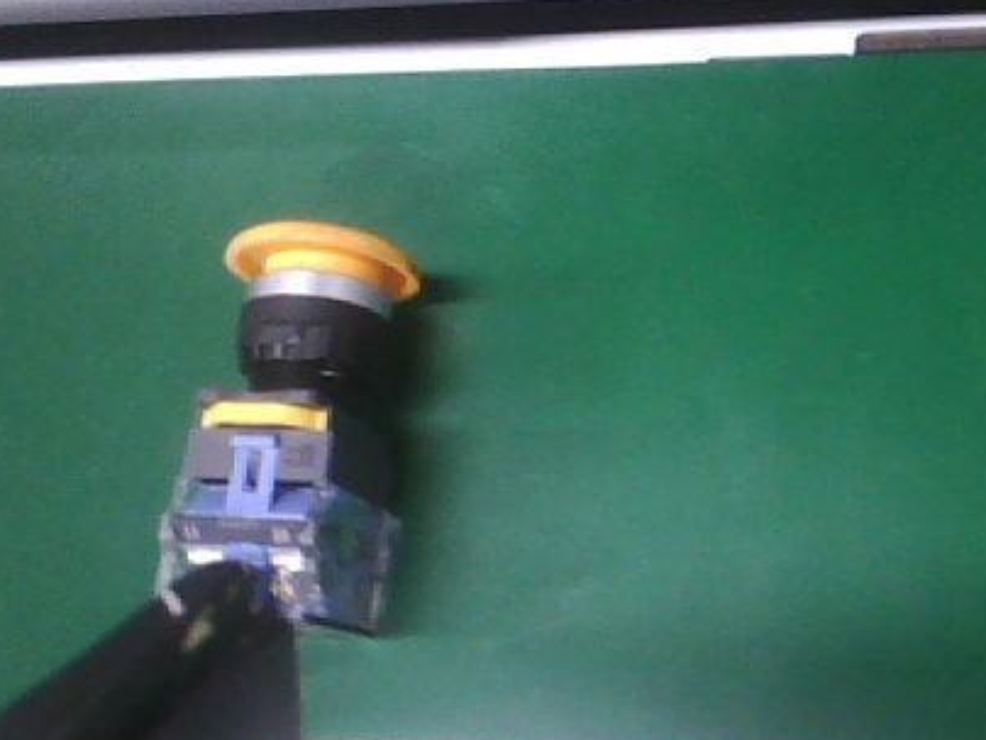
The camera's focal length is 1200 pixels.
Operator: distance from fingertips to the green tray at (789, 343)?
Robot: Approx. 137 mm
